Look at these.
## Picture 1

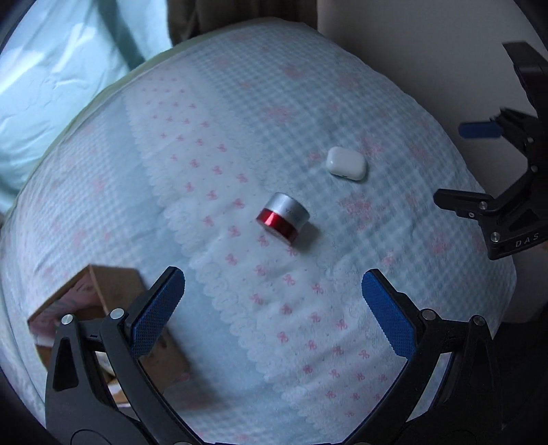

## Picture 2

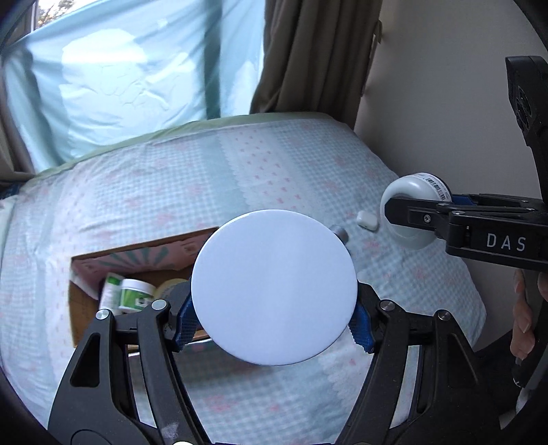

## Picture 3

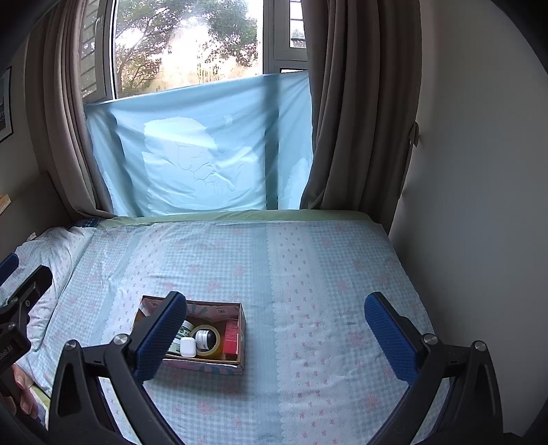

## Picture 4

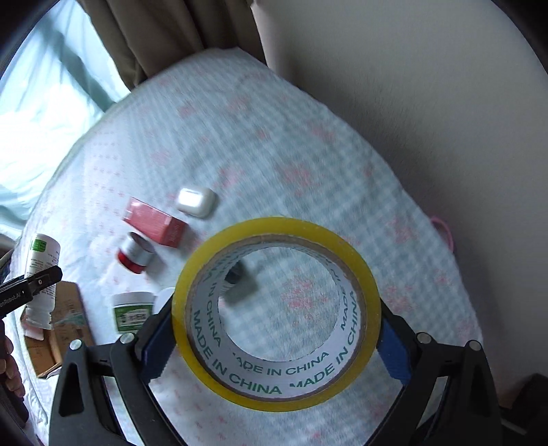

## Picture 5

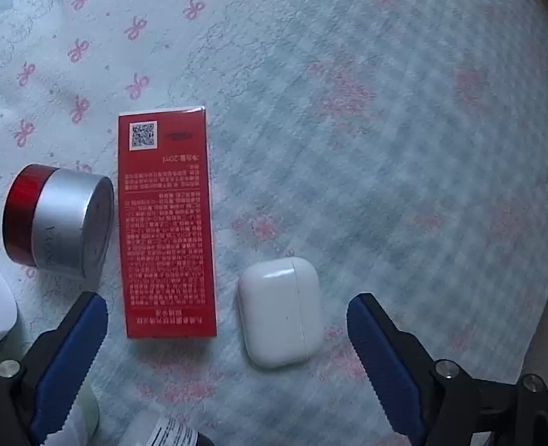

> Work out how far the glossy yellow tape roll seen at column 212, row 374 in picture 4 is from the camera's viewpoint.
8.2 centimetres
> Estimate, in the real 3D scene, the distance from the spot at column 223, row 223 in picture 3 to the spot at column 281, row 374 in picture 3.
66.0 centimetres
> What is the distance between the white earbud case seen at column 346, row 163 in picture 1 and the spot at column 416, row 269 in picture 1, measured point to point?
19.2 centimetres
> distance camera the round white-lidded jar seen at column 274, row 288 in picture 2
7.6 centimetres
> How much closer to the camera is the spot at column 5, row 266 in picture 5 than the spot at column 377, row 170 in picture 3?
73.7 centimetres
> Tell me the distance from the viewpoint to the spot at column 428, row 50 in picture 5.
22.2 centimetres
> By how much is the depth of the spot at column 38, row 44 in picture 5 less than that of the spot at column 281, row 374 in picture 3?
30.9 centimetres
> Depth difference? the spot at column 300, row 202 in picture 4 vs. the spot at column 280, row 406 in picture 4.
20.0 centimetres
